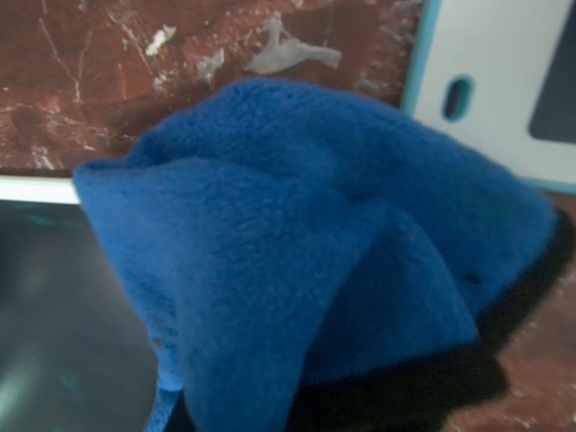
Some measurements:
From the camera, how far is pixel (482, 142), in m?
~0.085m
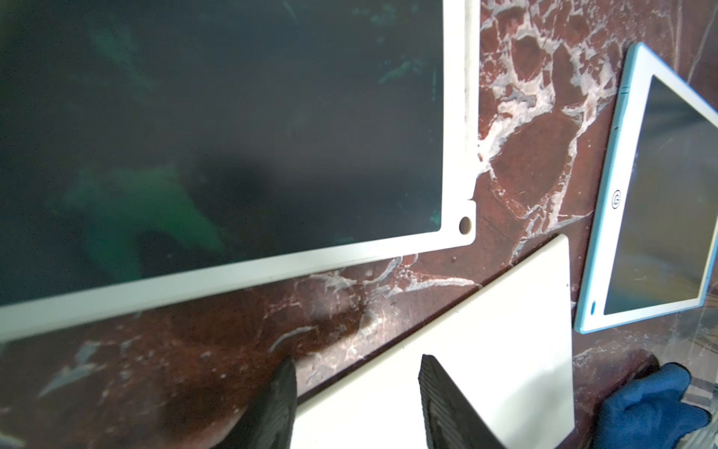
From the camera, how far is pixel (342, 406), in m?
~0.110m
